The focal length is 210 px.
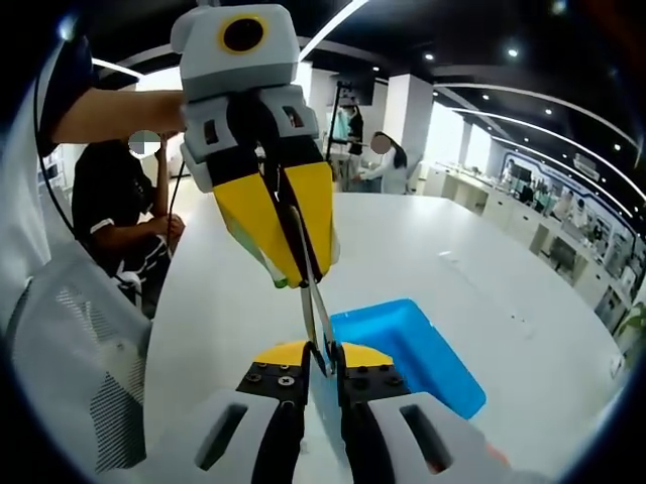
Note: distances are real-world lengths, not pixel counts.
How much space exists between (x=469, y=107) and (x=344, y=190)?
4594 millimetres

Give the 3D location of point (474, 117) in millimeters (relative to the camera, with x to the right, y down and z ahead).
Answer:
(3912, -3392, 3772)

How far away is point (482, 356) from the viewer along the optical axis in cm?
21.9

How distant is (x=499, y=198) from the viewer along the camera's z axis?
6.072 feet

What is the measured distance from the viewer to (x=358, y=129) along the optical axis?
6.554 ft

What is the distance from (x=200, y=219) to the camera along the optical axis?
1.608ft

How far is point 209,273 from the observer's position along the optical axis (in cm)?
32.1

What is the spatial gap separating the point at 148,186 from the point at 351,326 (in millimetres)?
923

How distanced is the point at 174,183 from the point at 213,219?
3.745 meters

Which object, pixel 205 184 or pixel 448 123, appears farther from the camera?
pixel 448 123

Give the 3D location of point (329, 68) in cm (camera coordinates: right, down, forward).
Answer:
(9.2, -370.8, 326.9)

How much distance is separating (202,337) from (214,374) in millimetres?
56

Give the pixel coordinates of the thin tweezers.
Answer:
[307,303]

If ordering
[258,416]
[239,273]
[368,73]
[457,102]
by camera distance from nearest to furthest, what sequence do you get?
[258,416]
[239,273]
[368,73]
[457,102]

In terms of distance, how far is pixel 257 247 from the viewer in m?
0.074

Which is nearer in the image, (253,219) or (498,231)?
(253,219)

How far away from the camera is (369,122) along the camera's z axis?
3.706 m

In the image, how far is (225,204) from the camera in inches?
2.92
